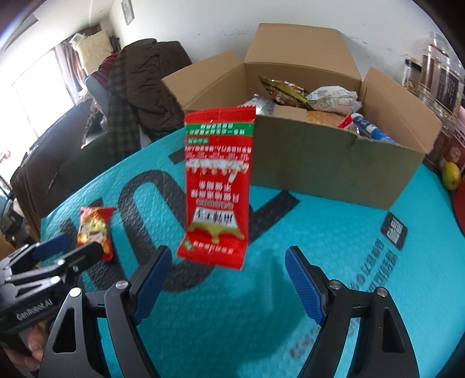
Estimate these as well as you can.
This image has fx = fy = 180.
The open cardboard box sits 12.9 cm from the camera.
To grasp the long red sachet, the gripper must open about 5.2 cm.
The depth of the long red sachet is 13.8 cm.
